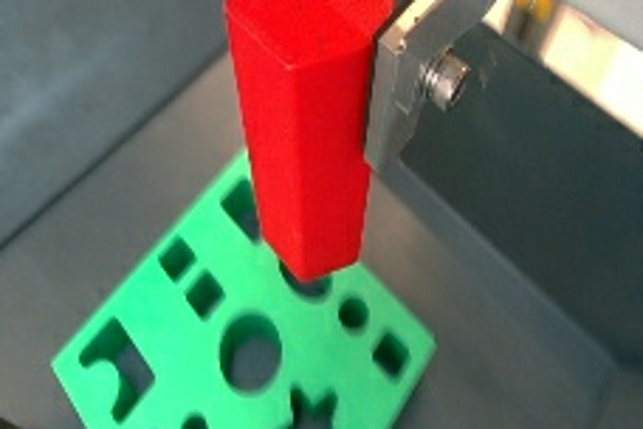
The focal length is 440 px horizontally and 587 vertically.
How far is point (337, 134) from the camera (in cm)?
13.5
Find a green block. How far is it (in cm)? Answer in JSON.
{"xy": [201, 382], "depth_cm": 35.6}
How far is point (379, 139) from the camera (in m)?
0.131
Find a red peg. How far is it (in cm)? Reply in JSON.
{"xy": [308, 1], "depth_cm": 12.5}
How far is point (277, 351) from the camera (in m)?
0.411
